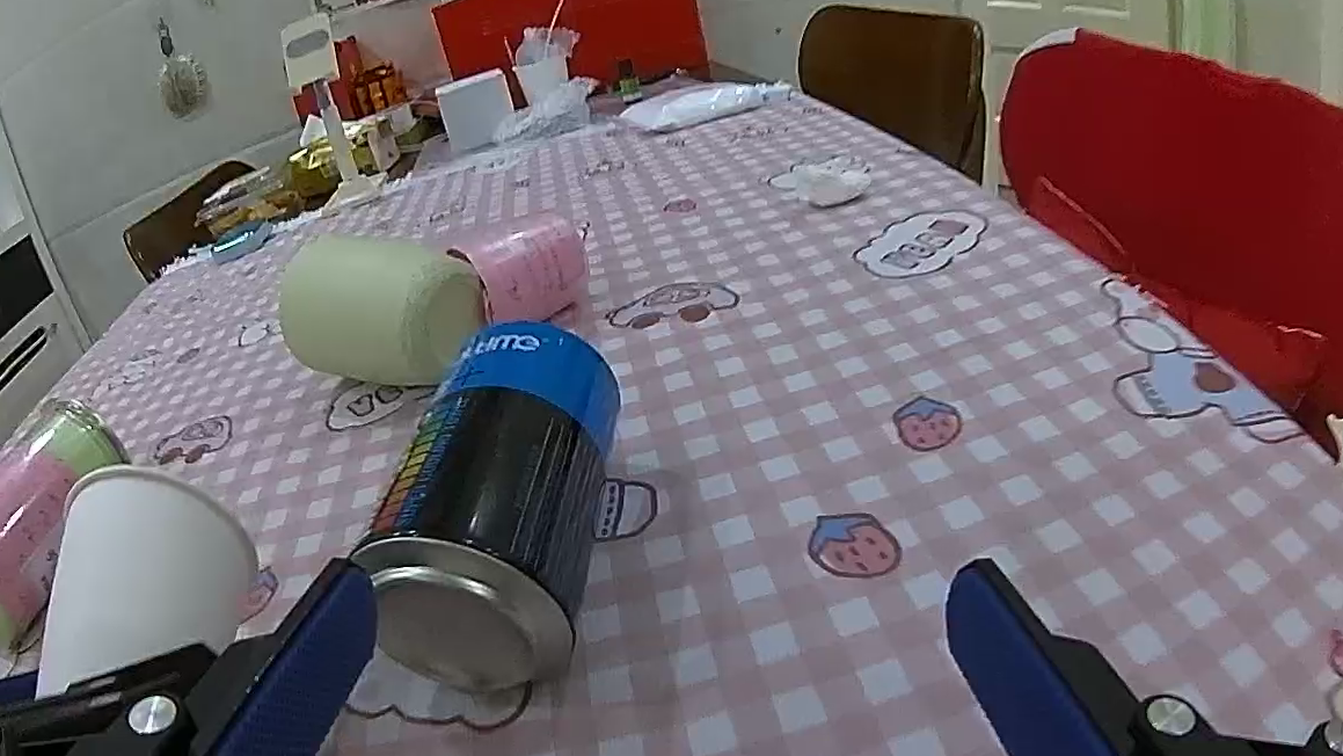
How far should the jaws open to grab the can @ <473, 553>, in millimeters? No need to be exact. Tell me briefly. I'd put it at 57 mm.
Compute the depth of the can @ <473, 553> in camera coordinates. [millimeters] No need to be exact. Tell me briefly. Its depth is about 160 mm.
